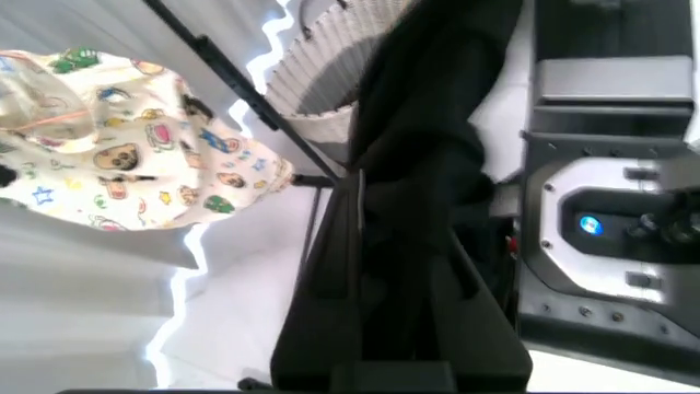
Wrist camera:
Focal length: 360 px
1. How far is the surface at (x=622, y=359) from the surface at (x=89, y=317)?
Roughly 55.7 inches.
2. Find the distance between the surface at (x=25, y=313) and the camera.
Roughly 39.2 inches.
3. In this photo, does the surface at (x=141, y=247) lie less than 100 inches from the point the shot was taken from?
Yes.
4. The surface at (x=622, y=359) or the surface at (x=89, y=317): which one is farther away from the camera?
The surface at (x=89, y=317).
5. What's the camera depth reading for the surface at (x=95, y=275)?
Roughly 45.6 inches.
